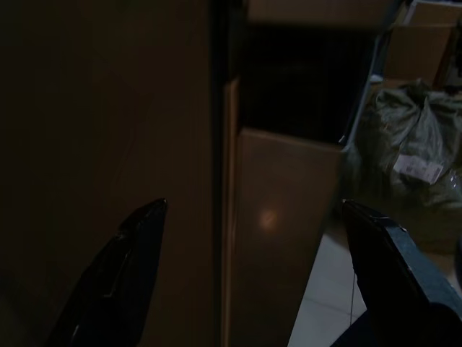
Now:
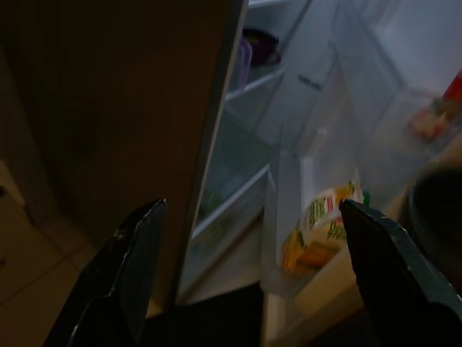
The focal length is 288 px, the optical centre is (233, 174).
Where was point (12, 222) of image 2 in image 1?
out of view
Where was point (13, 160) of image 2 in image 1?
out of view
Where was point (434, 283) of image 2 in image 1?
on the gripper
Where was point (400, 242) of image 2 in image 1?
on the gripper
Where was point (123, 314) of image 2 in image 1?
on the gripper
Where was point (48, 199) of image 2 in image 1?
out of view
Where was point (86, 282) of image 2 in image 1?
on the gripper
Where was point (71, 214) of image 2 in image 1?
out of view
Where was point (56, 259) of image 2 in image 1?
out of view
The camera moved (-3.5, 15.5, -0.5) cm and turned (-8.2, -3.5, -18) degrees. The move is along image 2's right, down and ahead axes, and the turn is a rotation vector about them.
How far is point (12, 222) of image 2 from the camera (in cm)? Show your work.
Same point in image 1: out of view, so can't triangulate
Depth ≈ 81.8 cm
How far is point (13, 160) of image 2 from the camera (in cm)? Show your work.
Same point in image 1: out of view, so can't triangulate
Depth ≈ 68.3 cm
